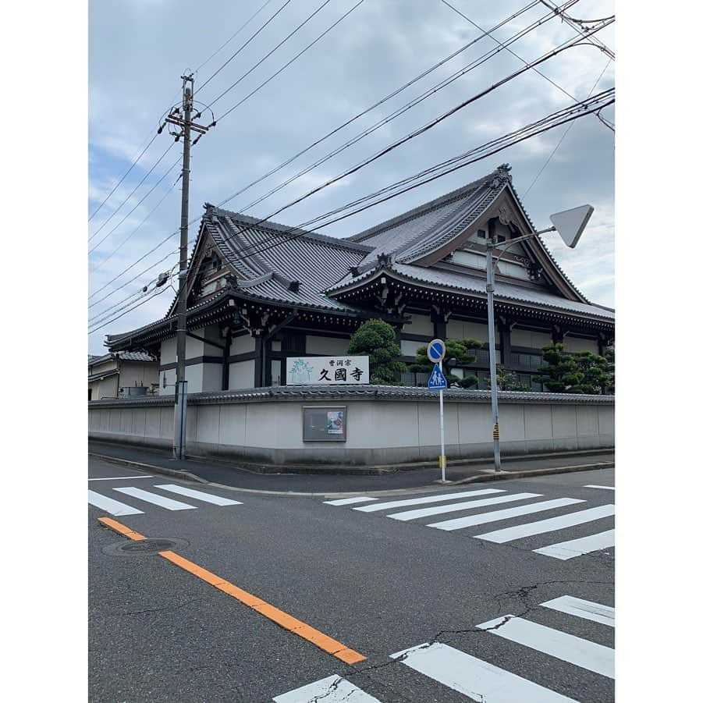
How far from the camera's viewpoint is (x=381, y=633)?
3504mm

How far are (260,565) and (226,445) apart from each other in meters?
10.3

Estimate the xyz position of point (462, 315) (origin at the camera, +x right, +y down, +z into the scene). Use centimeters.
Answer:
(416, -135, 1930)

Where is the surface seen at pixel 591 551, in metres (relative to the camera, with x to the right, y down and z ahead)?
(2.70, 2.25, 5.80)

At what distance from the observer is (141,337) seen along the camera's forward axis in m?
22.0

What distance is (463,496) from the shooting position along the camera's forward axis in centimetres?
970

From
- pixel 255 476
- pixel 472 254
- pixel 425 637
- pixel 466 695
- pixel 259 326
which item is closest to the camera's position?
pixel 466 695

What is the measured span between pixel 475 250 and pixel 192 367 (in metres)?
12.4

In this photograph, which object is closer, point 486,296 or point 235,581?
point 235,581

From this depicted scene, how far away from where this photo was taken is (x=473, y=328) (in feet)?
65.1

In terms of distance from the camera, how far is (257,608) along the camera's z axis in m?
3.96

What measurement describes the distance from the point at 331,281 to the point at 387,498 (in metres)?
12.2

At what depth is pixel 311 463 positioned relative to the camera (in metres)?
13.0

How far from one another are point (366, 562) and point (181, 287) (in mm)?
12611

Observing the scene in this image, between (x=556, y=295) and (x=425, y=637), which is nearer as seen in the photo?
(x=425, y=637)

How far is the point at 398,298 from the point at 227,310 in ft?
18.0

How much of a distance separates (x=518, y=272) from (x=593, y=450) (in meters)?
8.51

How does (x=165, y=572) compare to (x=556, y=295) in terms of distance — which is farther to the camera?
(x=556, y=295)

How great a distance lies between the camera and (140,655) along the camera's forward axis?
10.6ft

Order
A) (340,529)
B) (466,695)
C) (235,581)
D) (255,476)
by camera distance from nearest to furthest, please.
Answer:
(466,695) < (235,581) < (340,529) < (255,476)

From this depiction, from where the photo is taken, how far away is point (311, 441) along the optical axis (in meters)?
13.1

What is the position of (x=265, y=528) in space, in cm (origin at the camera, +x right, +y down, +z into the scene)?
(-114, 235, 681)

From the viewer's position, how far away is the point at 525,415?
16.6m
